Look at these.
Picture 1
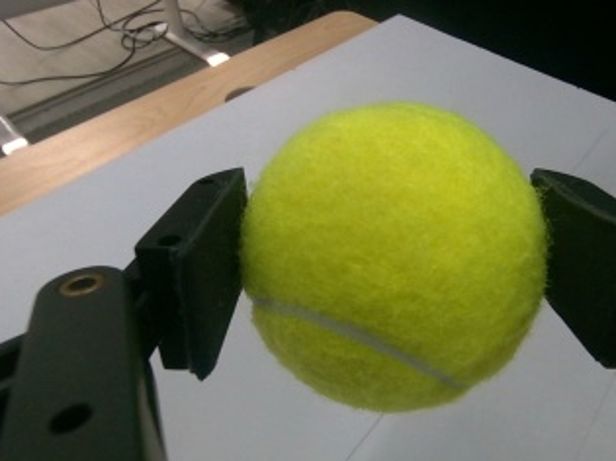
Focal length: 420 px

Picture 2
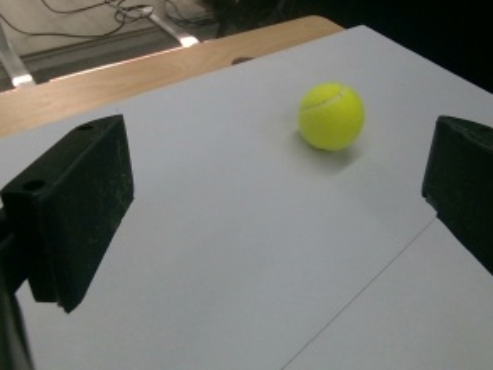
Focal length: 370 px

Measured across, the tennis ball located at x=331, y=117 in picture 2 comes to 62mm.
